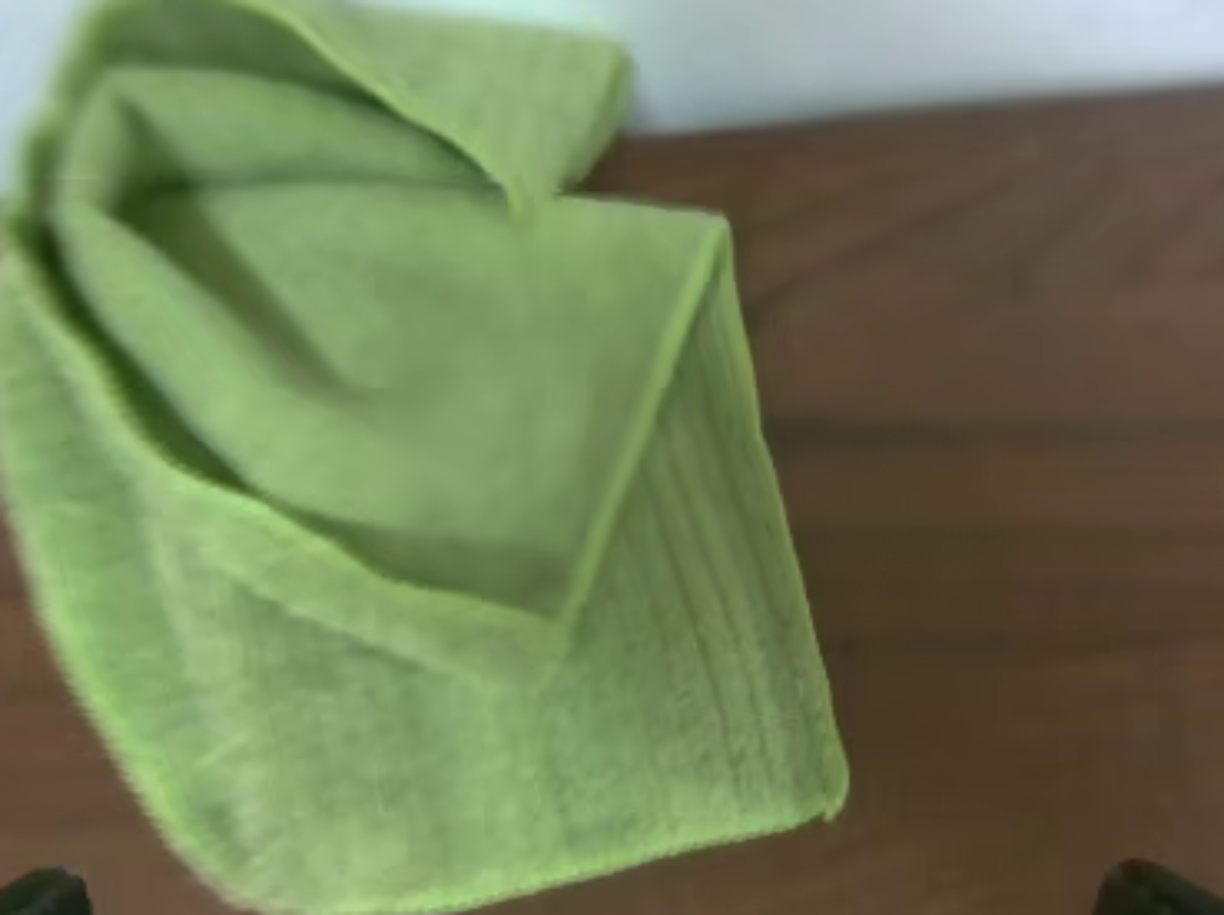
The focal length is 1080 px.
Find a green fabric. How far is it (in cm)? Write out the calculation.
Position in the image: (369, 396)
Opposite edges: (8, 509), (743, 348)
Size in pixels = √((743 - 8)² + (509 - 348)²) = 752 px
Actual size ≈ 16.9 cm
Distance from the camera = focal length × actual size / size in pixels = 1080 × 16.9 / 752 = 24.3 cm
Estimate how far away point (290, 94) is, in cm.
24.4
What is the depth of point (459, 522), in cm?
22.9
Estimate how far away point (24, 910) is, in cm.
8.4
